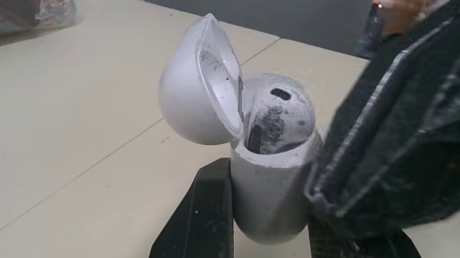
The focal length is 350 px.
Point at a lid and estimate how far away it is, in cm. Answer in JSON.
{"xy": [201, 79], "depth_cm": 6.4}
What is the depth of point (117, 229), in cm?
21.5
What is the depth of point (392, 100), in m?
0.06
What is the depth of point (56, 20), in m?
0.48
